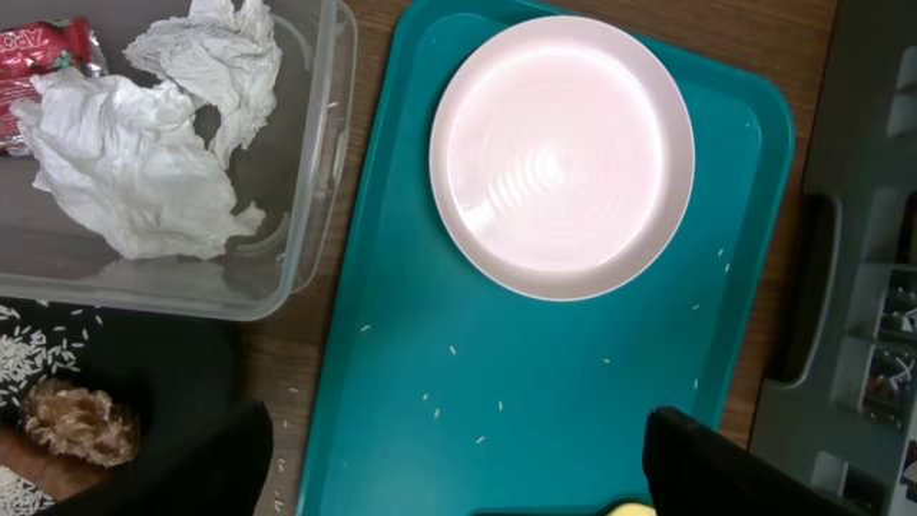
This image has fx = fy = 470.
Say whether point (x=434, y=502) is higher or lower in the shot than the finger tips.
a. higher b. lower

b

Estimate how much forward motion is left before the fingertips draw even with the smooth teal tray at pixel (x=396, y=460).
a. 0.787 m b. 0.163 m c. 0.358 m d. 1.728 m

b

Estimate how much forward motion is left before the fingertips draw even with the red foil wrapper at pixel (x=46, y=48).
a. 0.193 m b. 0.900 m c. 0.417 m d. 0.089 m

a

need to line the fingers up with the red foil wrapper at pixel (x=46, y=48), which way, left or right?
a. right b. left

b

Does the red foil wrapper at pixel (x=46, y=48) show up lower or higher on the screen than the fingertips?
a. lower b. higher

b

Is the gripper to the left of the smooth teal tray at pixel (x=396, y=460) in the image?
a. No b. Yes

a

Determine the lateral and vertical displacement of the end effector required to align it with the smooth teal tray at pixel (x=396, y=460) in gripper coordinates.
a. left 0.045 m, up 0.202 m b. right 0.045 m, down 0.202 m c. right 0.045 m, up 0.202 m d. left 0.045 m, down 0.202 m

d

